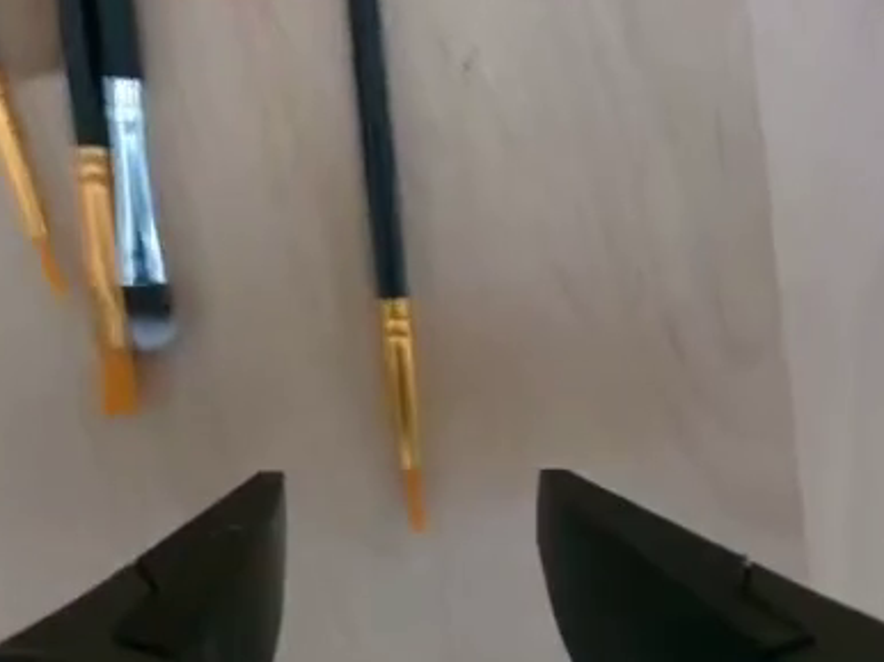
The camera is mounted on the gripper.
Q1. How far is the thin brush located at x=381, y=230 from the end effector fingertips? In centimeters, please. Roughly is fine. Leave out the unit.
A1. 4

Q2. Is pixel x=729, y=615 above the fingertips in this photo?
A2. no

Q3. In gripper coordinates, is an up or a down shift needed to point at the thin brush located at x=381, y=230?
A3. up

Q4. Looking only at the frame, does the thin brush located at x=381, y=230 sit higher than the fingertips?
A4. yes

